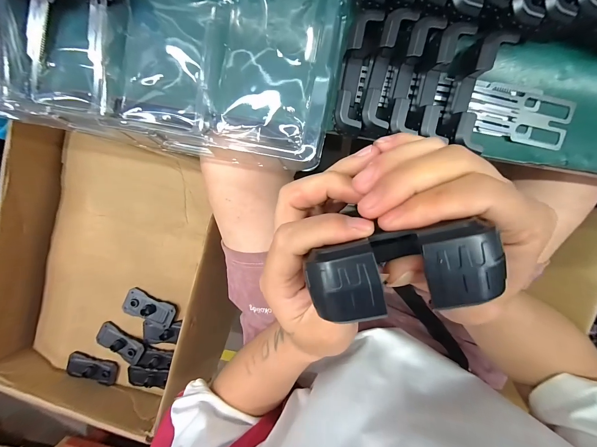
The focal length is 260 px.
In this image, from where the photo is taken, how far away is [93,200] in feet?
1.828

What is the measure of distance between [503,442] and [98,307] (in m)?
0.718

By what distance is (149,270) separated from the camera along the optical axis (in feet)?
1.890

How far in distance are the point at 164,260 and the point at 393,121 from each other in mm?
541

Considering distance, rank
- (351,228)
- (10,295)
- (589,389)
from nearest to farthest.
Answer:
(351,228)
(589,389)
(10,295)

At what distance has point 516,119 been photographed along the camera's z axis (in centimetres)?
23.6

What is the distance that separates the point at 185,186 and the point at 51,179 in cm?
31.5

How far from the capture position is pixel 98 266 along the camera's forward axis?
56.8 centimetres

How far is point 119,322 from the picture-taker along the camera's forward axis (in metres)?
0.585

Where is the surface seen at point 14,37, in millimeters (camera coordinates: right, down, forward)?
(-271, -178, 249)

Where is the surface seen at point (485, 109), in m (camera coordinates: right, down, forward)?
(0.171, -0.104, 0.238)

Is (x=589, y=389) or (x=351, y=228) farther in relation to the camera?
(x=589, y=389)

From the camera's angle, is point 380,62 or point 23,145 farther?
point 23,145

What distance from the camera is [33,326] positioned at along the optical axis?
2.089ft

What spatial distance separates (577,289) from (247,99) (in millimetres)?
632

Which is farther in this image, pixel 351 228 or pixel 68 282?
pixel 68 282

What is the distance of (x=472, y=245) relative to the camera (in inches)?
3.89

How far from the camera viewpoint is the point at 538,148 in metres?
0.245

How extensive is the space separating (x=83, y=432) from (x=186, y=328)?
1.416 meters

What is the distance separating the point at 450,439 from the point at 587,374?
0.135m

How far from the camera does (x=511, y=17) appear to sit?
198 millimetres

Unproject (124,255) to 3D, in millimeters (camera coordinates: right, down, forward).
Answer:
(-379, 69, 567)

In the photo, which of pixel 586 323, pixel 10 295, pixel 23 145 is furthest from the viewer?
pixel 10 295
